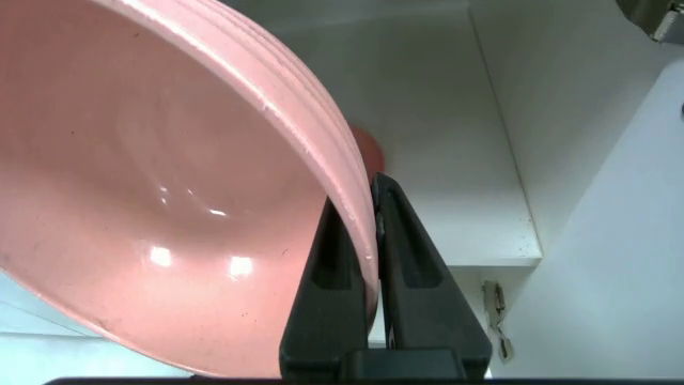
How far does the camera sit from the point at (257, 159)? 143 millimetres or so.
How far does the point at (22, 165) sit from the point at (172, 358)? About 95 millimetres.
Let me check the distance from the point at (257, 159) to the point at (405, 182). Close to 277 millimetres.
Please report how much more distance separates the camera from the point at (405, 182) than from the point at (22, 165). 269 millimetres, approximately.
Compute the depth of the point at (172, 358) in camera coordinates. Roughly 144 millimetres from the viewpoint.
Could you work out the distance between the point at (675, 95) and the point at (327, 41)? I get 499 millimetres.
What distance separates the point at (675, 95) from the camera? About 160 millimetres from the camera.
